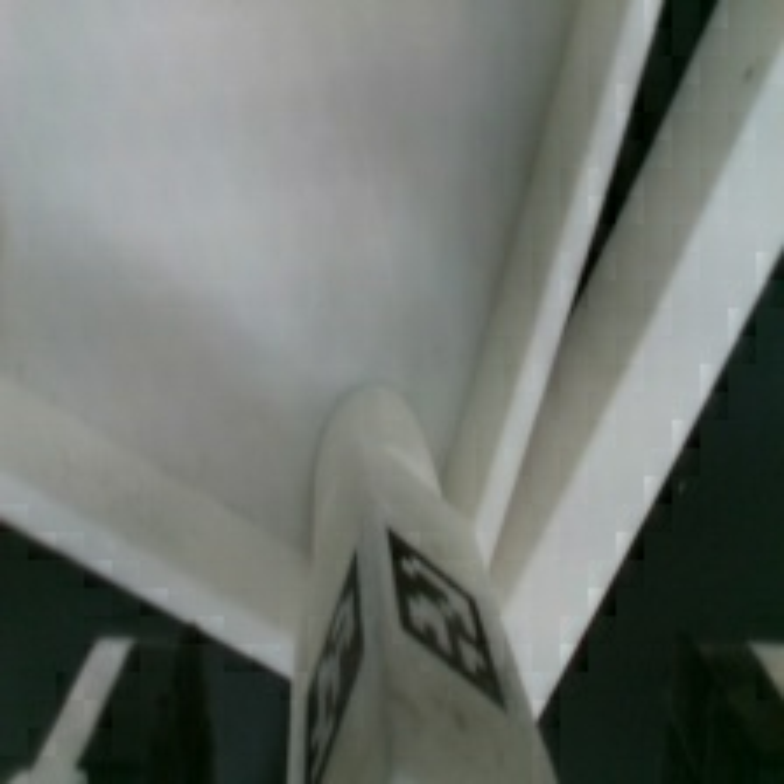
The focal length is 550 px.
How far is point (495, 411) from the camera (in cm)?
14.2
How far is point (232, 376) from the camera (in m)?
0.15
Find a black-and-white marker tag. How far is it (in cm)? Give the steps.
Pixel: (435, 607)
Endpoints: (424, 646), (468, 592)
Size in the image = √((468 − 424)² + (646 − 592)²) = 70 px
Actual size ≈ 1.1 cm
Distance = focal length × actual size ÷ size in the image = 550 × 1.1 ÷ 70 = 8.6 cm
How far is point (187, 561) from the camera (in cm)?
13.2
